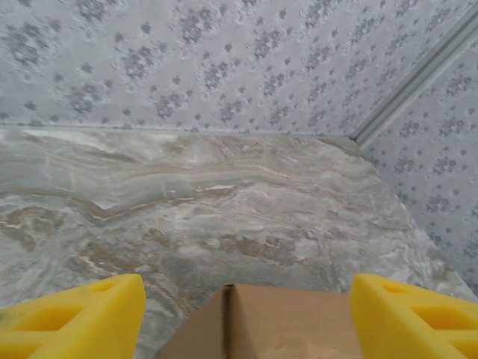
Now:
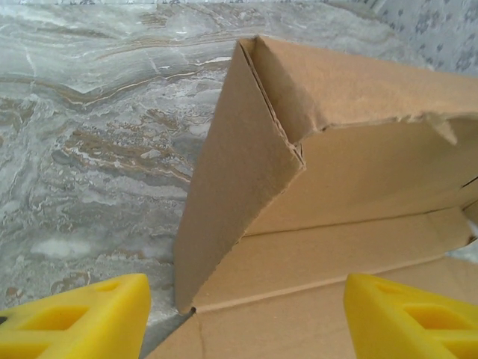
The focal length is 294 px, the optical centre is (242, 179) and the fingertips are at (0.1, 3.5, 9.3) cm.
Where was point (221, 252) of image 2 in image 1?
out of view
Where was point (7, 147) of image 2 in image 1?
[37, 251]
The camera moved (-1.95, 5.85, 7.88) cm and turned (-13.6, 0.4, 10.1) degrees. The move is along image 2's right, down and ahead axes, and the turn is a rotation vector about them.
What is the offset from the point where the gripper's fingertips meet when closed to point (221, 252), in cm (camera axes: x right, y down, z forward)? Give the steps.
In image 1: out of view, so can't triangulate
Estimated depth ≈ 11.9 cm
Right of the camera = (x - centre x) · depth / focal length = (221 - 242) · 11.9 / 294 = -0.8 cm
Down from the camera = (y - centre y) · depth / focal length = (252 - 179) · 11.9 / 294 = 3.0 cm
From the fingertips = (right, down, depth) - fingertips = (-0.8, 3.0, 11.9) - (0.1, 3.5, 9.3) = (-0.9, -0.5, 2.6) cm
Between the fingers? no
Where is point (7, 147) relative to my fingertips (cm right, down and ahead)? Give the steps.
In image 1: (37, 251)
Lens distortion: small
Corrected for the turn = (37, 251) rotated by (13.6, -0.4, -10.1) degrees = (52, 214)
Parallax in y = 214 - 147 = 67 px
Pixels from centre = 214 - 179 = 35 px
Depth = (focal length · move down - pixels from centre · move ahead) / parallax = (294 · 5.85 - 35 · 7.88) / 67 = (1719.9 - 275.8) / 67 = 1444.1 / 67 = 21.6 cm
Right of the camera ≈ -17.5 cm
Down from the camera ≈ -2.4 cm
From the fingertips = (right, down, depth) - fingertips = (-17.5, -2.4, 21.6) - (0.1, 3.5, 9.3) = (-17.6, -5.9, 12.3) cm
Between the fingers? no
